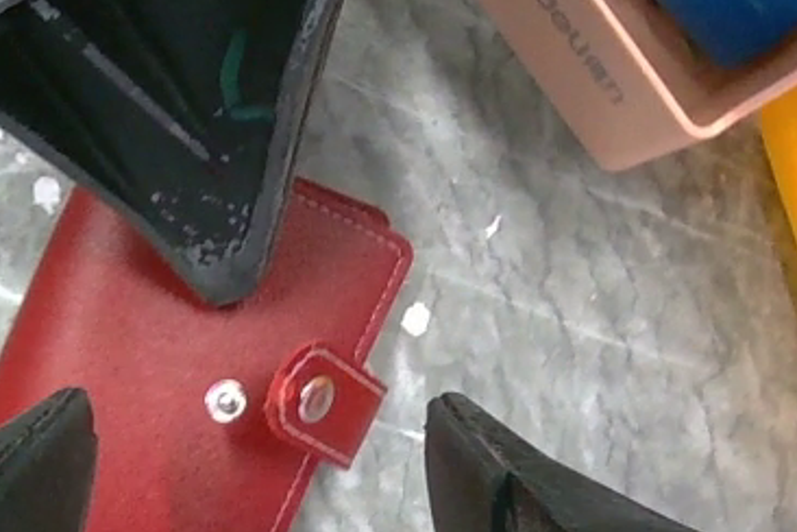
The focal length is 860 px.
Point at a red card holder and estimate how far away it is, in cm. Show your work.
Pixel: (223, 406)
Opposite edges: (18, 317), (351, 459)
Size in pixels = √((351 - 18)² + (459 - 317)²) = 362 px
True size ≈ 8.0 cm
Distance = focal length · true size / size in pixels = 860 · 8.0 / 362 = 19.0 cm
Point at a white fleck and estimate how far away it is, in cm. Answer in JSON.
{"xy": [417, 319], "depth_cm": 21.2}
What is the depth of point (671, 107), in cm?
17.4
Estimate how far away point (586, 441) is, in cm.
21.5
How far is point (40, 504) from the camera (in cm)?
12.3
